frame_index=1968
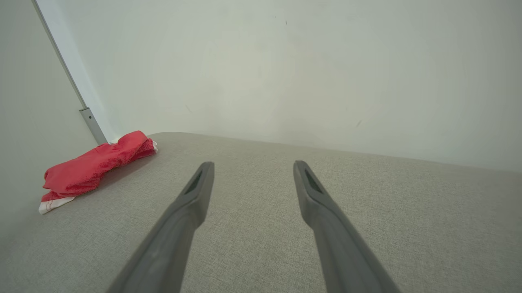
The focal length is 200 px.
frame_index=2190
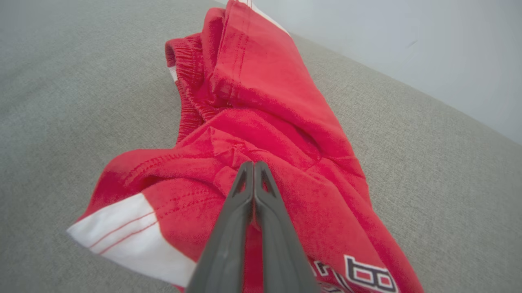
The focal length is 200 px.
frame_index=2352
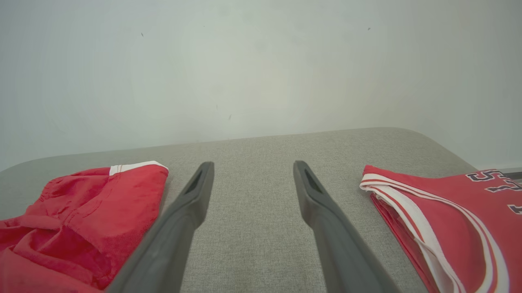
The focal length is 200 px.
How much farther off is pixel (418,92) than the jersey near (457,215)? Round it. approximately 13in
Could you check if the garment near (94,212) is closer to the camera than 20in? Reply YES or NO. YES
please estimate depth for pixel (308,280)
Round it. approximately 7in
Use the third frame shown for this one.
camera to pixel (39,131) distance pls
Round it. approximately 24in
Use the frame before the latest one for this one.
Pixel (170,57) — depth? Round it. approximately 7in
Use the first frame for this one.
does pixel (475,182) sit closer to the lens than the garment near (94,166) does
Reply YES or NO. YES
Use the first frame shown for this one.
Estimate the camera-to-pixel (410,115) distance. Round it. approximately 17in
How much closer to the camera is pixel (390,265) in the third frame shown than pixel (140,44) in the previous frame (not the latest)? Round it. 2in
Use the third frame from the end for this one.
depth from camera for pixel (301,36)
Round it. approximately 18in
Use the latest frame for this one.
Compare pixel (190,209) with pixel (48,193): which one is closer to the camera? pixel (190,209)
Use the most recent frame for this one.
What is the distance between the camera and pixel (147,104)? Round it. approximately 22in
